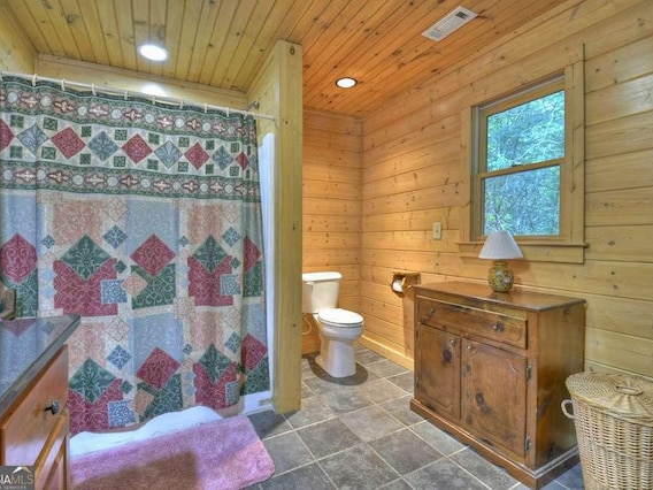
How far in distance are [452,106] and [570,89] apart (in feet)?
2.62

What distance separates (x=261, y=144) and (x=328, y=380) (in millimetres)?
1815

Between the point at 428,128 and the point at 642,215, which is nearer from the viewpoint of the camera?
the point at 642,215

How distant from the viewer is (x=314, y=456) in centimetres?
177

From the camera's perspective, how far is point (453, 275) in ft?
8.09

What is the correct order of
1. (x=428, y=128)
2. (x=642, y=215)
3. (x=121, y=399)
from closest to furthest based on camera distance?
(x=642, y=215) → (x=121, y=399) → (x=428, y=128)

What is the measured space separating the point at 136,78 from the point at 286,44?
1.23 m

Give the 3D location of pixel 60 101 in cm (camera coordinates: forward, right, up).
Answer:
(172, -132, 71)

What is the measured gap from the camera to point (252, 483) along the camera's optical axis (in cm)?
158

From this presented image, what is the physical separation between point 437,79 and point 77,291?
269 centimetres

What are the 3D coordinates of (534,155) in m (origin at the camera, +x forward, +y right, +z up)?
(2.04, 1.23, 0.53)

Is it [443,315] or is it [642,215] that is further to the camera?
[443,315]

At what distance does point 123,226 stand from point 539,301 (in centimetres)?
214

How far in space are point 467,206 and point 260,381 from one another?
180 cm

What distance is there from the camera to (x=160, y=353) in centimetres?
193

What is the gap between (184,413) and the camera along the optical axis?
2046 mm

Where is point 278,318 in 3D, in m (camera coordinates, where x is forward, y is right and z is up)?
(2.22, -0.30, -0.47)

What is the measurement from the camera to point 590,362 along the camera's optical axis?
1726 millimetres

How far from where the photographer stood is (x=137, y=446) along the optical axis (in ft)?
6.10

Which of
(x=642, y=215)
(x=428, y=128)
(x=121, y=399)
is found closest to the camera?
(x=642, y=215)

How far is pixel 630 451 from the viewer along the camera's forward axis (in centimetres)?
128

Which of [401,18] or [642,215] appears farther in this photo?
[401,18]

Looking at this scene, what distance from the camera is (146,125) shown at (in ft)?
6.16
